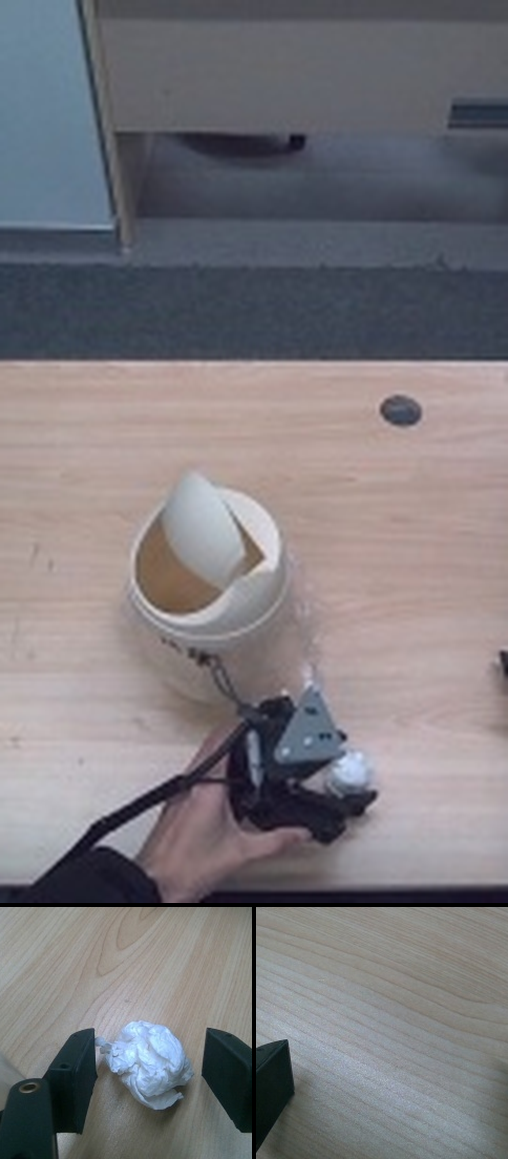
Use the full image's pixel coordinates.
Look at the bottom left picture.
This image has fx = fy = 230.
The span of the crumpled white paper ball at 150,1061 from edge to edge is 30 millimetres.
